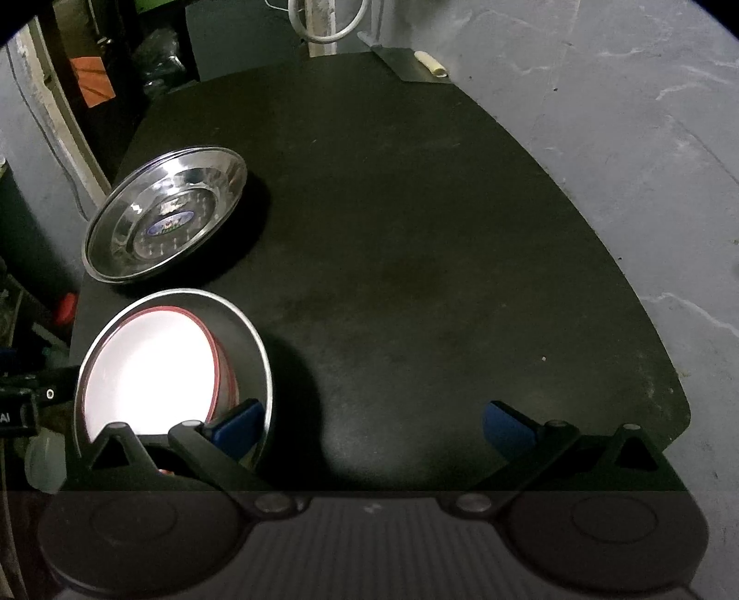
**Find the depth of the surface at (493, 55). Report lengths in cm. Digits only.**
31.5

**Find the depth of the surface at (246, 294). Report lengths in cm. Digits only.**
23.1

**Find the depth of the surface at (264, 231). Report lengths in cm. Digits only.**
26.0

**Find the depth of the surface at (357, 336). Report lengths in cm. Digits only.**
21.6

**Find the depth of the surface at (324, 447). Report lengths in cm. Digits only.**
18.2

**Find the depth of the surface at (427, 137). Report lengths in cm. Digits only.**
33.1

